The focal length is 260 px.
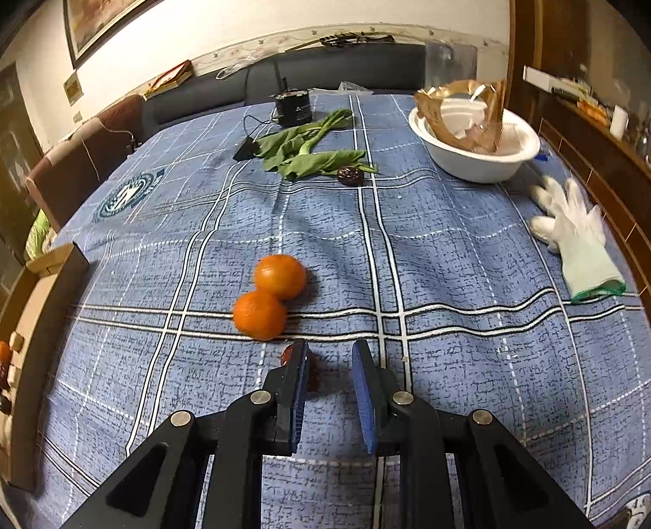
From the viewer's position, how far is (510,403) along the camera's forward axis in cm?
10.5

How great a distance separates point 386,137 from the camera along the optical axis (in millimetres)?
318

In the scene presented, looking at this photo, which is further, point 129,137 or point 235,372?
point 129,137

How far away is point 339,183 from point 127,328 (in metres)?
0.24

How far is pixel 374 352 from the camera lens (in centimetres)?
13.9

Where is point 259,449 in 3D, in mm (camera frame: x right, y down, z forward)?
(-19, 52, 60)

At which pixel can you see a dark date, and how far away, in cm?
[351, 176], 24.3 cm

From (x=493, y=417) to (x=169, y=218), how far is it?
321mm

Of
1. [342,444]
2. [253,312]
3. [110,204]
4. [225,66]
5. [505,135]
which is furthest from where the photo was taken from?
[225,66]

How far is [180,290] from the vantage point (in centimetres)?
18.8

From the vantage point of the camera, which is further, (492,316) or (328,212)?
(328,212)

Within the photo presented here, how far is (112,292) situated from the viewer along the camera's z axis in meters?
0.20

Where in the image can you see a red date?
(314, 371)

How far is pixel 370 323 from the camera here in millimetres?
151

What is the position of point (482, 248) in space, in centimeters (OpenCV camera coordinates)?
(12.2, -1.4, 17.9)

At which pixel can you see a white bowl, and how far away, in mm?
[473, 161], 200 mm

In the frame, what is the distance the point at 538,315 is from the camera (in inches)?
5.08

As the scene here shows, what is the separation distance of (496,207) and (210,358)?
0.26 m

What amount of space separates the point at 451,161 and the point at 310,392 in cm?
23.1

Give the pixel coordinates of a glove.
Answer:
(578, 236)

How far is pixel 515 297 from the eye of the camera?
150mm
